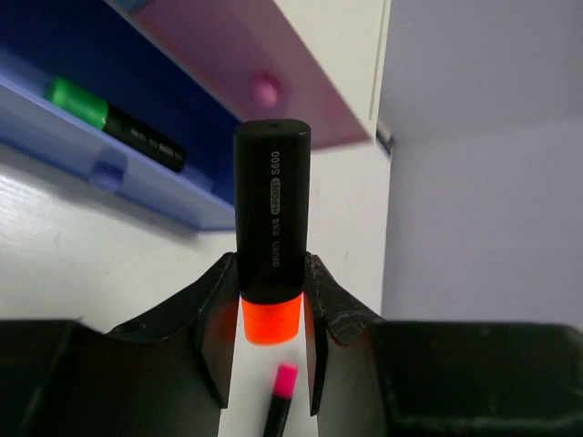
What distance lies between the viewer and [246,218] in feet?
0.409

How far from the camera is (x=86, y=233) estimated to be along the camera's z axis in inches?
9.64

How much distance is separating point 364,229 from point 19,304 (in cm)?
52.6

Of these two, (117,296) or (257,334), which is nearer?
(257,334)

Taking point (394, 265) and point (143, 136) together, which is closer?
point (143, 136)

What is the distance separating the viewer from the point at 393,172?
2.683 feet

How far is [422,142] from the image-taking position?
0.802 m

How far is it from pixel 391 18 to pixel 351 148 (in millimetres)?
201

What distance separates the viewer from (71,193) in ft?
0.780

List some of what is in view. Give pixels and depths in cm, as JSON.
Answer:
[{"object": "open blue drawer", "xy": [173, 196], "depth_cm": 24.4}, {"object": "pink drawer", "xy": [219, 55], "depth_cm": 20.4}, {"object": "green marker", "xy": [107, 118], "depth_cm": 23.9}, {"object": "orange marker", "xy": [271, 200], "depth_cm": 12.1}]

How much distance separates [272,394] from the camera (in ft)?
1.311

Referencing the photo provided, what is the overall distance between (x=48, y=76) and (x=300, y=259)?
0.695ft

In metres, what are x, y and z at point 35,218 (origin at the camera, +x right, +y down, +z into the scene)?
(-0.155, -0.002, 0.219)

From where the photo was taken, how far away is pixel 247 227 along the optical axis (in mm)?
127

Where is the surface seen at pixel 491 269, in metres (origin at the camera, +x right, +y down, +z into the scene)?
(0.372, 0.086, 0.639)

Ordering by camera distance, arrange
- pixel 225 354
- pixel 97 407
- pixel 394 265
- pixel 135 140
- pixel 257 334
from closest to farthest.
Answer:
1. pixel 97 407
2. pixel 225 354
3. pixel 257 334
4. pixel 135 140
5. pixel 394 265

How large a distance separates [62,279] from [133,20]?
0.164 metres

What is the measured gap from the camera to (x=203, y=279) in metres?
0.111
